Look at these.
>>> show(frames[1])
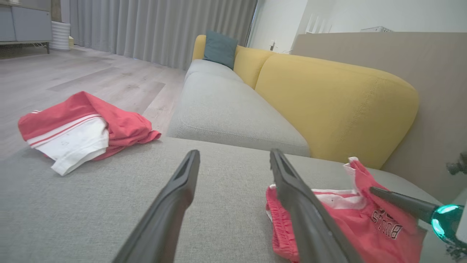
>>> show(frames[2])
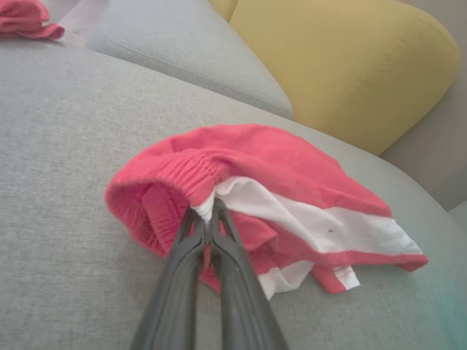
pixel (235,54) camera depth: 70.7 cm
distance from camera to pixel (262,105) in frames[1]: 96.0 cm
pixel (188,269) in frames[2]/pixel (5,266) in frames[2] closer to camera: pixel (188,269) in frames[2]
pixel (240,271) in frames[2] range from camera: 6.8 cm
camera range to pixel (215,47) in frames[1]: 251.7 cm
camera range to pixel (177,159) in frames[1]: 34.5 cm
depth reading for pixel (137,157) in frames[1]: 32.3 cm
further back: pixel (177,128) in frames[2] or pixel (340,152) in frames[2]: pixel (340,152) in frames[2]
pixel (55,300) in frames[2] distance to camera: 10.2 cm
